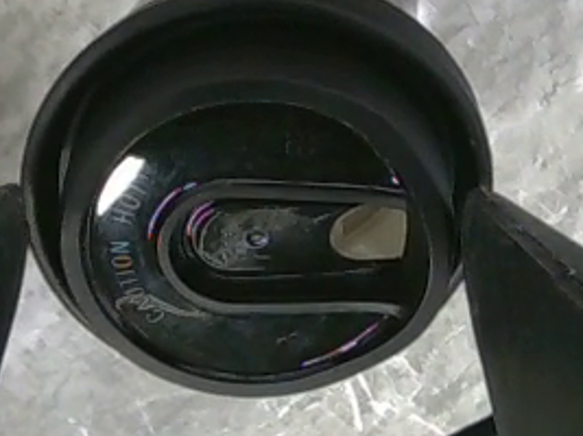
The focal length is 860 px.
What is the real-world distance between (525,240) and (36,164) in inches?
3.32

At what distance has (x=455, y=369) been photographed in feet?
1.046

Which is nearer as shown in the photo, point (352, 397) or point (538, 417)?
point (538, 417)

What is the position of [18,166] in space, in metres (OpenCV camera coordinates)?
(-0.085, -0.016, 0.266)

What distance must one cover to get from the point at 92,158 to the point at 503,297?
6.8 cm

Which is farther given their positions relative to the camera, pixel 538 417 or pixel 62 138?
pixel 62 138

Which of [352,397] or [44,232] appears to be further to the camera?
[352,397]

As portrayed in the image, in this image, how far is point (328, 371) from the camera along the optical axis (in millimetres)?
169

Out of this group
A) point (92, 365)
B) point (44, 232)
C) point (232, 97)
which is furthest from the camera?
point (92, 365)

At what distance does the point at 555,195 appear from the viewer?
0.920ft

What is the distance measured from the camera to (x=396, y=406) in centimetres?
32.8

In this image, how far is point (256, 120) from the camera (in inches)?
5.45

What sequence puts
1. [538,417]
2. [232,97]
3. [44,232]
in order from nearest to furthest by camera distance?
[538,417], [232,97], [44,232]

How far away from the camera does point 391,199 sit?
148 mm

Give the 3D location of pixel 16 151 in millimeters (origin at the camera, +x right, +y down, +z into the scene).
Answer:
(-85, -21, 263)

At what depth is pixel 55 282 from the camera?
158 mm

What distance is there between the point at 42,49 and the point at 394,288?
0.140 m

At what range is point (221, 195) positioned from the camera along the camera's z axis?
14.5 centimetres

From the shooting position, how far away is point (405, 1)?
24.2cm

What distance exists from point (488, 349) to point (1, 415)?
0.236 metres

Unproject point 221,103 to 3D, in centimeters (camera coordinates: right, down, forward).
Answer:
(-1.1, -1.8, 13.5)

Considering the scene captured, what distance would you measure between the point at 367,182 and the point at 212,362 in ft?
0.155
